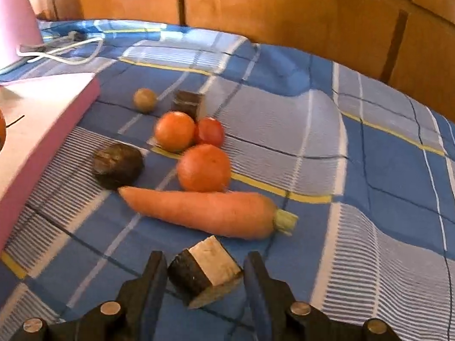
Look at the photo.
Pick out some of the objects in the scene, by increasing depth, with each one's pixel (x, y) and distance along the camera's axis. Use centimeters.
- orange carrot: [245, 215], 15.8 cm
- dark brown avocado: [115, 166], 19.3 cm
- red tomato: [209, 130], 22.2 cm

